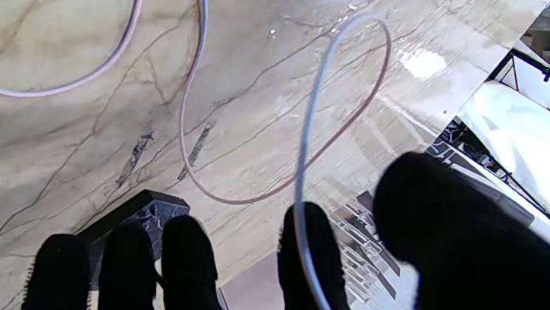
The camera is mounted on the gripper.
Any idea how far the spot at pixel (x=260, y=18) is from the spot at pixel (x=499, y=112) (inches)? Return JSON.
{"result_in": 172.7}
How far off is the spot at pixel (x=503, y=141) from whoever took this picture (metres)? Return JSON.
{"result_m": 3.933}
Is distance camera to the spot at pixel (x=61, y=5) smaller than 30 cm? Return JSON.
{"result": true}
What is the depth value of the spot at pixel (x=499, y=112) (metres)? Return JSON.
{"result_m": 4.136}
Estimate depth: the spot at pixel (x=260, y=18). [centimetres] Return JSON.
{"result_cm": 23.5}
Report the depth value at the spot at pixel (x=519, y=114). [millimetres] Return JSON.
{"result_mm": 4182}
